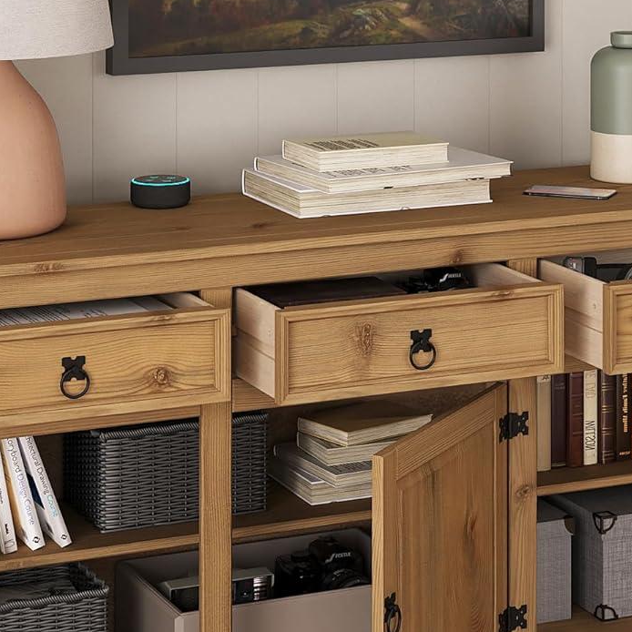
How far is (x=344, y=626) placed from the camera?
3.09 metres

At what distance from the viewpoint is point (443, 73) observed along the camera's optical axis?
339 centimetres

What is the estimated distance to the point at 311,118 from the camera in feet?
10.9

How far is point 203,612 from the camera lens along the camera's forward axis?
9.43ft

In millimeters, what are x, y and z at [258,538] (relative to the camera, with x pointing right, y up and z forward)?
(-92, -355, 3031)

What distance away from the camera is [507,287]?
2900 millimetres

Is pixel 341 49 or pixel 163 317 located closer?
pixel 163 317

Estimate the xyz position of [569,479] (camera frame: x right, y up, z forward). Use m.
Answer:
(0.43, -0.27, 3.18)

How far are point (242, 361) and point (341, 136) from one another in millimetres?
611

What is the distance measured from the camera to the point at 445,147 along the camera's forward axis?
118 inches

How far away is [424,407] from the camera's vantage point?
318 centimetres

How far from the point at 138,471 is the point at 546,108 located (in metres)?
1.07

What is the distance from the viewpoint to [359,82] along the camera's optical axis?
10.9ft

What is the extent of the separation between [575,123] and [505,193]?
1.30ft

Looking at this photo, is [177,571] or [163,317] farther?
[177,571]

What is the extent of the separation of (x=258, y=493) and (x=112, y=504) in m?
0.24

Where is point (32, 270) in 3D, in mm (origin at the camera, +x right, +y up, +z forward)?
(-394, 62, 2678)

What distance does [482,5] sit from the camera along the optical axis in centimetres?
338

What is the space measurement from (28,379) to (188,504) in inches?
18.1

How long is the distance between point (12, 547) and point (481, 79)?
122 cm
